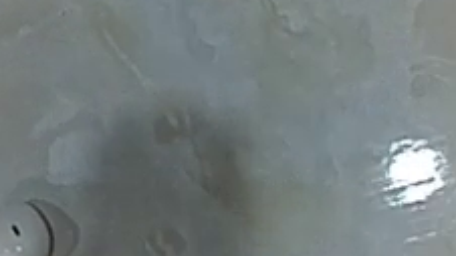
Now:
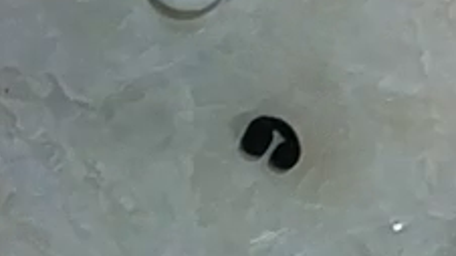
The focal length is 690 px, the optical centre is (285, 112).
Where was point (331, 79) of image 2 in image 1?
out of view
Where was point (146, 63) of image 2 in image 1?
out of view
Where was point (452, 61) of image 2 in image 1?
out of view
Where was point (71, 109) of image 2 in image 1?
out of view
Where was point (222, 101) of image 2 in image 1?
out of view
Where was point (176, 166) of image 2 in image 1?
out of view
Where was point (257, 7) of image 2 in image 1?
out of view
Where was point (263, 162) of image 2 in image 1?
out of view
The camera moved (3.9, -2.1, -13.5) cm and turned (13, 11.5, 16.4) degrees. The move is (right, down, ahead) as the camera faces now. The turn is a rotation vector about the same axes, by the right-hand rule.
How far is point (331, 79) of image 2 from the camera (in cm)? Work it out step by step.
Same point in image 1: out of view, so can't triangulate
Depth by eye ≈ 33.3 cm
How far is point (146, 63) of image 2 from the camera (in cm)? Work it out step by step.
Same point in image 1: out of view, so can't triangulate
Depth by eye ≈ 32.5 cm
